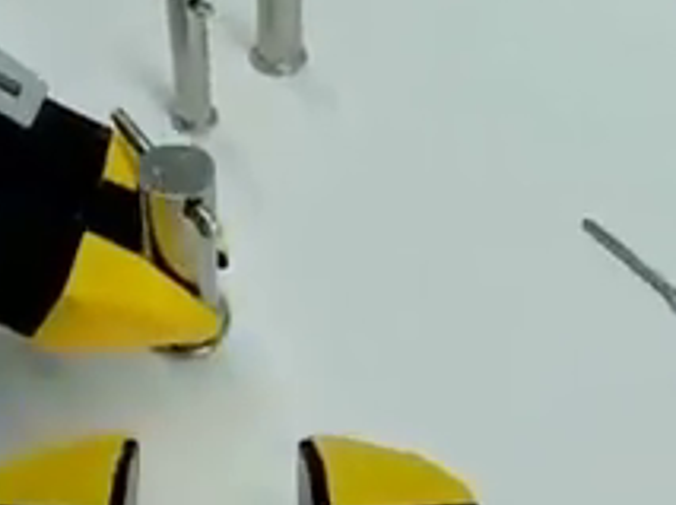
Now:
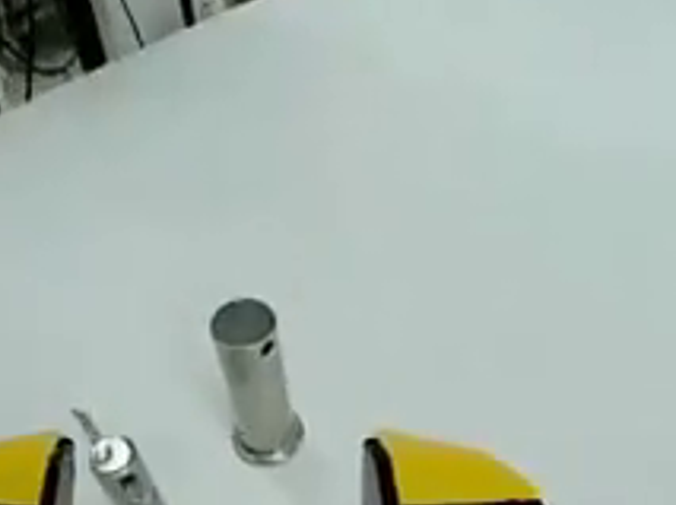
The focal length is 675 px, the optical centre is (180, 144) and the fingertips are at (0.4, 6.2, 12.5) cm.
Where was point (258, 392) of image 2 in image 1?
[282, 5]
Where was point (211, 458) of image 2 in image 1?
[230, 66]
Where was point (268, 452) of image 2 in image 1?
[277, 63]
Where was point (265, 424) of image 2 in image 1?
[281, 38]
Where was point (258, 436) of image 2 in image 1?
[273, 48]
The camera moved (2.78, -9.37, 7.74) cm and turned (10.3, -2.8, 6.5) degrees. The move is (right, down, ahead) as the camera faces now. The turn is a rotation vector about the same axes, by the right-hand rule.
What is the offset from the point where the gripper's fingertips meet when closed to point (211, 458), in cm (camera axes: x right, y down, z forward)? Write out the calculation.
Same point in image 1: (230, 66)
Lens distortion: too large to triangulate
Estimated depth ~ 22.1 cm
Right of the camera ~ 1.1 cm
Down from the camera ~ 11.2 cm
From the fingertips = (right, down, depth) - fingertips = (1.1, 11.2, 22.1) - (0.4, 6.2, 12.5) = (0.7, 5.0, 9.6) cm
Between the fingers? no
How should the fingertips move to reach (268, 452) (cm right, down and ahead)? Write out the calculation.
Same point in image 1: (277, 63)
Lens distortion: too large to triangulate
Estimated depth ~ 21.2 cm
Right of the camera ~ 3.0 cm
Down from the camera ~ 10.5 cm
From the fingertips = (right, down, depth) - fingertips = (3.0, 10.5, 21.2) - (0.4, 6.2, 12.5) = (2.6, 4.3, 8.7) cm
Between the fingers? no
